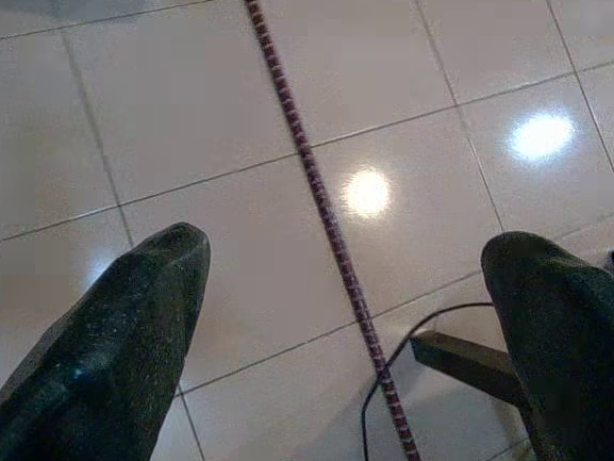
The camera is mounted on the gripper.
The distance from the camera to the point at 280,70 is 0.738 meters.
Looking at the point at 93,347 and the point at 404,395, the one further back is the point at 404,395.
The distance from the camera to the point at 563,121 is 0.842 meters.
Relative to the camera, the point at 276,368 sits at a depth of 0.692 meters.
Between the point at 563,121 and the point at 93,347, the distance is 0.980 meters.
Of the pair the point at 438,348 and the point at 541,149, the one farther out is the point at 541,149.
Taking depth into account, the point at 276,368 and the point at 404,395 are 0.236 meters apart.
